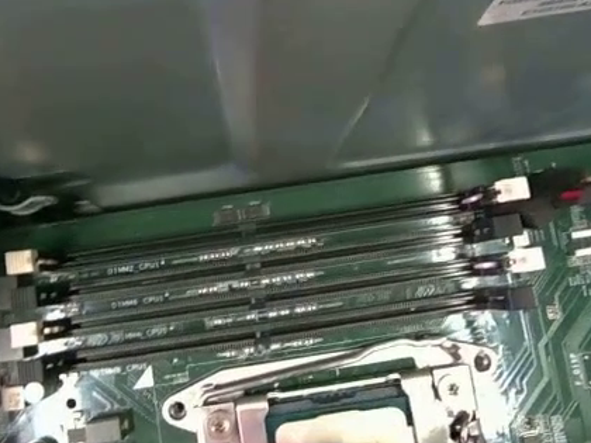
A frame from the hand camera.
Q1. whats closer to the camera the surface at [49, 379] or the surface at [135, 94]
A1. The surface at [135, 94]

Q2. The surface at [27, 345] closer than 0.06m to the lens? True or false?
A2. False

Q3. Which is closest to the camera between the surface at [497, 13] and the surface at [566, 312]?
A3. The surface at [497, 13]

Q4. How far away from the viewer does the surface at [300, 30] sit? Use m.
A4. 0.076m

